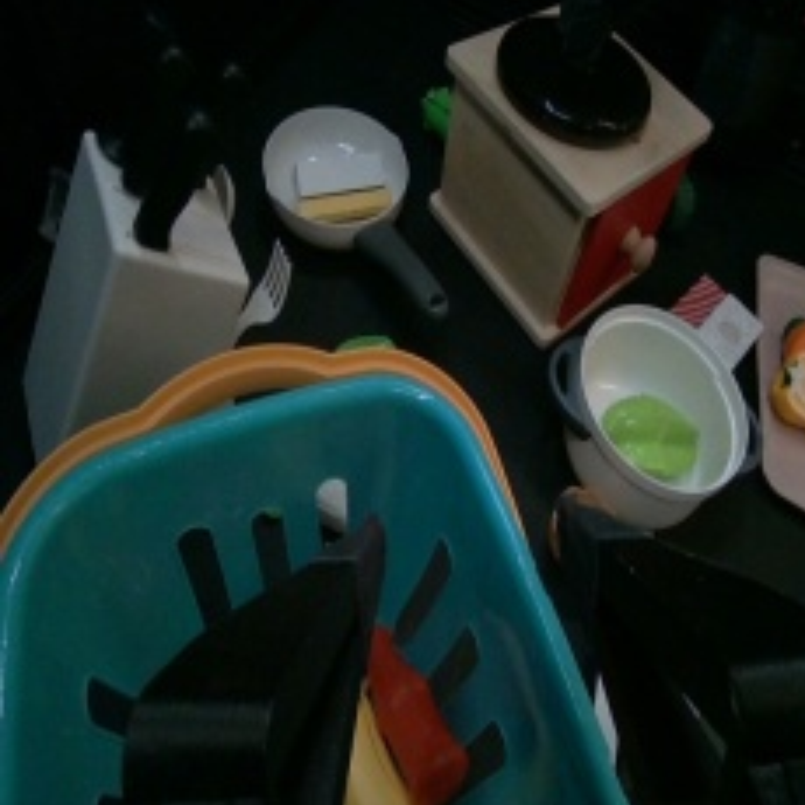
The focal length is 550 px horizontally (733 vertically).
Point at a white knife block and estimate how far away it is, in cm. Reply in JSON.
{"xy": [124, 274], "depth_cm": 24.8}
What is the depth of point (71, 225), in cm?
27.8
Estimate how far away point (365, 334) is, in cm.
39.4
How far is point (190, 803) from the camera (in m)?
0.07
